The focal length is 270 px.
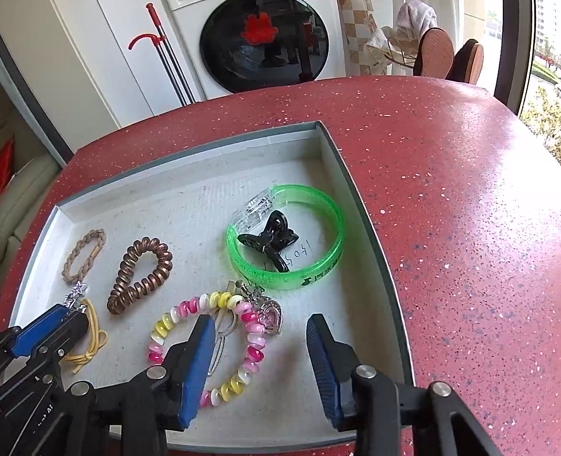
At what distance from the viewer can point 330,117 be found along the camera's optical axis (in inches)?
10.64

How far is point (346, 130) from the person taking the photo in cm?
25.1

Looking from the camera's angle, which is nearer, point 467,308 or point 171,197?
point 467,308

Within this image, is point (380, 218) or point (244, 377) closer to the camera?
point (244, 377)

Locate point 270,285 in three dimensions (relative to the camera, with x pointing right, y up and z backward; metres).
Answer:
(-0.005, -0.032, -0.145)

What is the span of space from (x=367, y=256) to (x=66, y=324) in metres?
0.196

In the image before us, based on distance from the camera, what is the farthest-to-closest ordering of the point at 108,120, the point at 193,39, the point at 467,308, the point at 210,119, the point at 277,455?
the point at 193,39
the point at 108,120
the point at 210,119
the point at 467,308
the point at 277,455

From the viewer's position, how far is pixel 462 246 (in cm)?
15.2

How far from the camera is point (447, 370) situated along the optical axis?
0.353ft

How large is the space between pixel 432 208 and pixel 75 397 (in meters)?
0.228

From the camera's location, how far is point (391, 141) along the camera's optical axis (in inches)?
9.10

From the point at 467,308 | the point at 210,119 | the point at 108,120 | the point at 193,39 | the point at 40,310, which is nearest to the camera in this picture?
the point at 467,308

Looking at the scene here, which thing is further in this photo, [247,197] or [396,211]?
[247,197]

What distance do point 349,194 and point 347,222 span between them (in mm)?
17

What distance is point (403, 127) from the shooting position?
0.244 meters

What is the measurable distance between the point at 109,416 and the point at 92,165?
15.81 inches

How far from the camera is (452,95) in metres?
0.288

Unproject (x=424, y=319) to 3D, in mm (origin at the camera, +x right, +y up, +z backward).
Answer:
(84, -50, -129)

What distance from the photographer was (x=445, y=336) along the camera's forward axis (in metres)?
0.120

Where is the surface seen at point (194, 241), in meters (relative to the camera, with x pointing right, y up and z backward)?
(-0.062, -0.009, -0.185)

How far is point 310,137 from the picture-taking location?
210mm

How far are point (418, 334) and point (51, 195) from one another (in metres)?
0.510

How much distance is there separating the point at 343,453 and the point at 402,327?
2.77 inches
